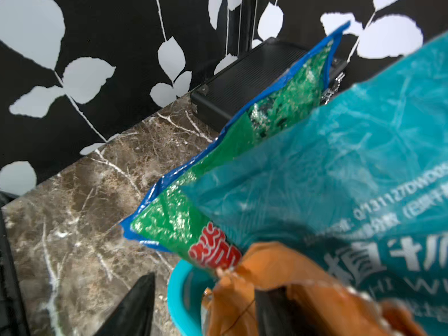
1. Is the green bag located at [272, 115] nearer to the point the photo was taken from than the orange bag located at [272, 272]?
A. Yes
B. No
B
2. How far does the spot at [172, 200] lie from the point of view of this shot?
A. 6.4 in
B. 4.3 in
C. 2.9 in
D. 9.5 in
B
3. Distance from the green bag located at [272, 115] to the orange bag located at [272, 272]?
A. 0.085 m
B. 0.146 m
A
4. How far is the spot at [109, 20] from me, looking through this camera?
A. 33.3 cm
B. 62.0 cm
A
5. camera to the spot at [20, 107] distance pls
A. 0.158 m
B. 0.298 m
B
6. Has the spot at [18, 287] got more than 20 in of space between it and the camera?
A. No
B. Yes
A
